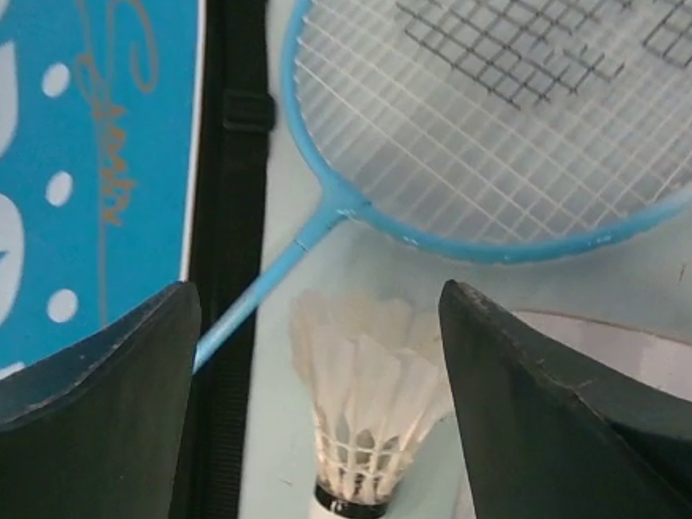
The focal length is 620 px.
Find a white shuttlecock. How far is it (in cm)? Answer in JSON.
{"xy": [367, 354], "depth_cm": 17.9}
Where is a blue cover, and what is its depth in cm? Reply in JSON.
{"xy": [46, 97], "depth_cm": 33.6}
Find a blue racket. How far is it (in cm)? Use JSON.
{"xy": [554, 37], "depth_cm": 23.8}
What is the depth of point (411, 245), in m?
0.24
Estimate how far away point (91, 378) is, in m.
0.09
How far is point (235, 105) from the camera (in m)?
0.28
